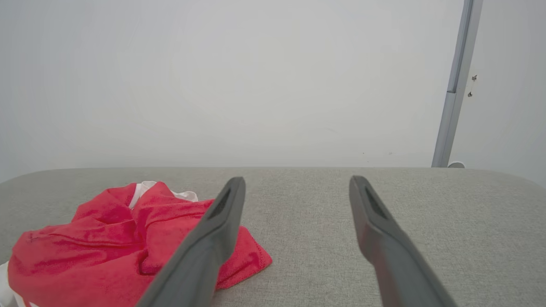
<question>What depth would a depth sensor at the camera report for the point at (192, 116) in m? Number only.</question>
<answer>0.645</answer>
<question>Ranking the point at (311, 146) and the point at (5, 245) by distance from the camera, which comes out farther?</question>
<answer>point at (311, 146)</answer>
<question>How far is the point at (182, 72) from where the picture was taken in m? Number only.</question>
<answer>0.602</answer>
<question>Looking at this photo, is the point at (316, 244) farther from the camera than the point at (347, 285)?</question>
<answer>yes</answer>
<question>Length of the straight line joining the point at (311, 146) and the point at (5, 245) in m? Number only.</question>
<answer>0.558</answer>
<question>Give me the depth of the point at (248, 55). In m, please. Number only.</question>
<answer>0.569</answer>
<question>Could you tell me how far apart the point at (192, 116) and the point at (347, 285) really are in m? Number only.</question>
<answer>0.522</answer>
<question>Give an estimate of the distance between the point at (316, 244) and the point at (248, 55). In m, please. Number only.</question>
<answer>0.430</answer>
